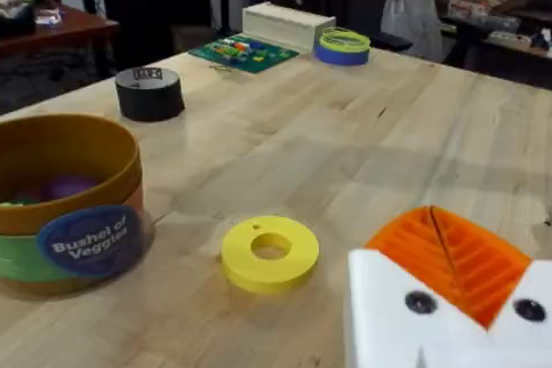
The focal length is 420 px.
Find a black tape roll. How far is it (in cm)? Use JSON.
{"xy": [150, 94], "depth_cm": 56.9}
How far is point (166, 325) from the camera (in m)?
0.324
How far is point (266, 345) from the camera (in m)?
0.319
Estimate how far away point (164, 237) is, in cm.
40.4
